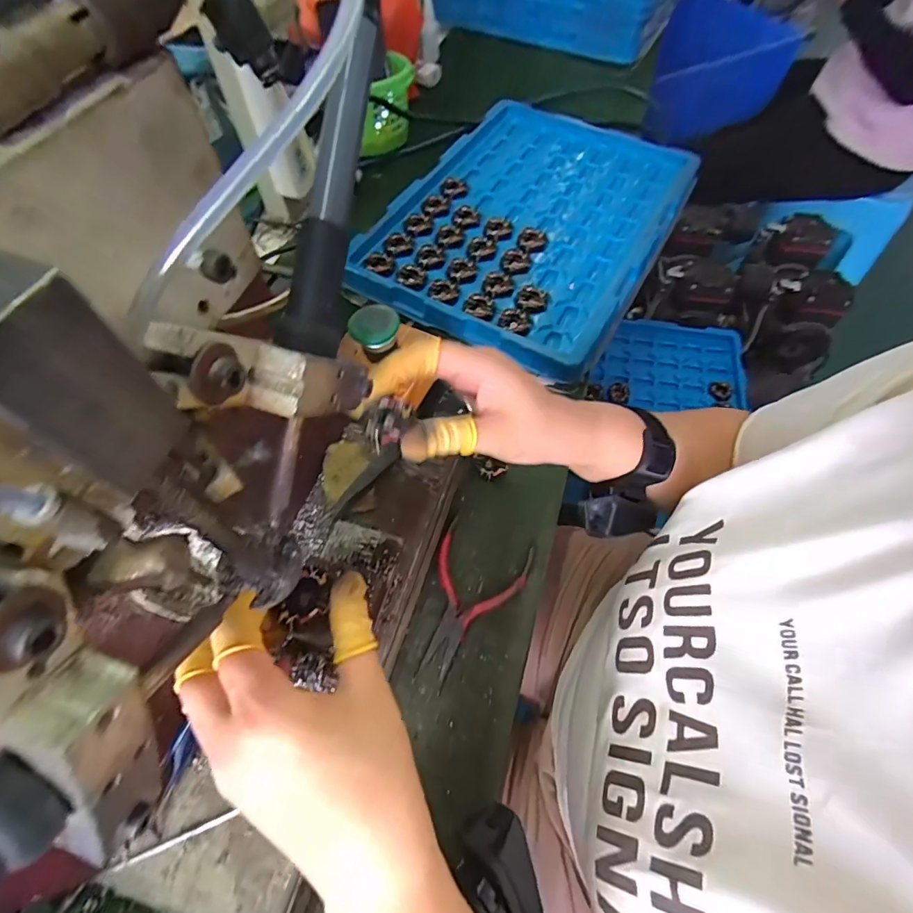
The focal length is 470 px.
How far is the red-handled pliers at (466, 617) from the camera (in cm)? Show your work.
Opposite edges: (454, 520), (439, 693)
Actual size across the view: about 12.8 cm
Size in the image = sqrt((454 - 439)^2 + (693 - 520)^2) = 174 px
Distance from the camera = focal length * actual size / size in the image = 470 * 12.8 / 174 = 34.6 cm
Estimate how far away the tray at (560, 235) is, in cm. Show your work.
Opposite edges: (390, 203), (622, 319)
Actual size across the view: about 28.9 cm
Size in the image = sqrt((622 - 390)^2 + (319 - 203)^2) = 259 px
Distance from the camera = focal length * actual size / size in the image = 470 * 28.9 / 259 = 52.4 cm
